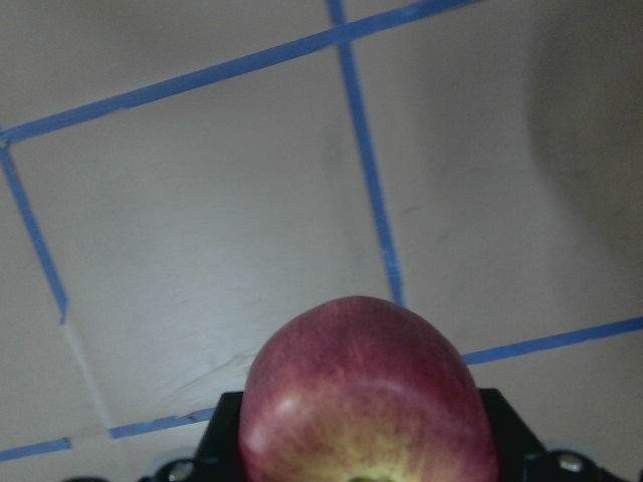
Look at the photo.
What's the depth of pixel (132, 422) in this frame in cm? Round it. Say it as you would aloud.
Thirty-seven centimetres
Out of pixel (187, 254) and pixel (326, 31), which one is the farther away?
Pixel (187, 254)
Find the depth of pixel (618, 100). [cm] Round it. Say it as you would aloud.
Twenty-nine centimetres
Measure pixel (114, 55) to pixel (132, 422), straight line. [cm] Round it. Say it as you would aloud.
Twenty-seven centimetres
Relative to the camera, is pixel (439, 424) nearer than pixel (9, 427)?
Yes
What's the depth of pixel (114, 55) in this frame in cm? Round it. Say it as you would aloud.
Thirty centimetres
